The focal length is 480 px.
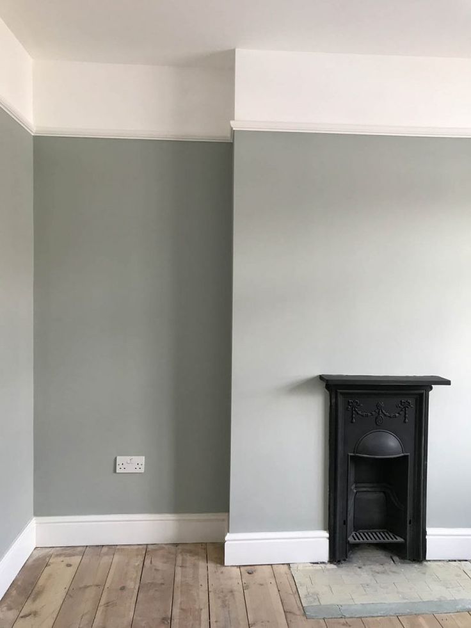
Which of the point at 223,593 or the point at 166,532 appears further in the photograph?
the point at 166,532

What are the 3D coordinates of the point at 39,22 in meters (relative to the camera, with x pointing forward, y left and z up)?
(2.19, 0.90, 1.33)

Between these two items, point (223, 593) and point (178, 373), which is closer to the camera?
point (223, 593)

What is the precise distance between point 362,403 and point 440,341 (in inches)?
20.9

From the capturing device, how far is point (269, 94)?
94.7 inches

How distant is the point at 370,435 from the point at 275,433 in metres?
0.48

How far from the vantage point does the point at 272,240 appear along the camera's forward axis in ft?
7.96

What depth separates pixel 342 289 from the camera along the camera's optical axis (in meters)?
2.46

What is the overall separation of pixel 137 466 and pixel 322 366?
1.14 metres

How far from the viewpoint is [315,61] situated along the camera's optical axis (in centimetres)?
242

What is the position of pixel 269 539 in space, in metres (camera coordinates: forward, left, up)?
(2.44, -0.17, -1.15)

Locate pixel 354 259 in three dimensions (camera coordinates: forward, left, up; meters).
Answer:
(2.46, -0.61, 0.28)

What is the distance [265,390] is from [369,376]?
539 millimetres

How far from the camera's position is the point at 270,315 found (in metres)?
2.44

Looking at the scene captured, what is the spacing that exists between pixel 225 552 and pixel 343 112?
2.31m

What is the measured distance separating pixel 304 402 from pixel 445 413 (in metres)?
0.75

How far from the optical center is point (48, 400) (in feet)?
8.48

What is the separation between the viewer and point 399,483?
2504 mm

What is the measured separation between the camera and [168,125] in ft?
8.50

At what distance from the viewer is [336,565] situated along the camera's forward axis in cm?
241
